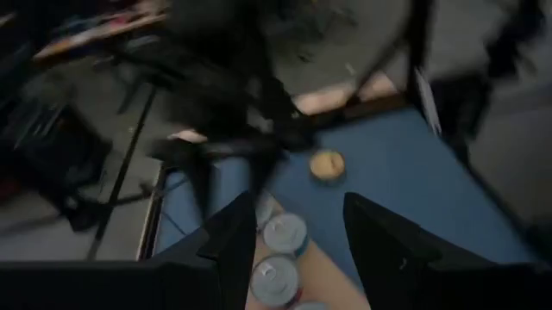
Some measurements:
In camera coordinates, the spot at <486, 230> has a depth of 49.7 cm.
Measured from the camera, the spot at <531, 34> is 66.2 cm away.
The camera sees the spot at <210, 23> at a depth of 22.9 cm.
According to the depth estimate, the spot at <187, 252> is 6.1 cm from the camera.
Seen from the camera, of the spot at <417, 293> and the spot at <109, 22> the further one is the spot at <109, 22>.
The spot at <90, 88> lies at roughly 367.9 cm from the camera.
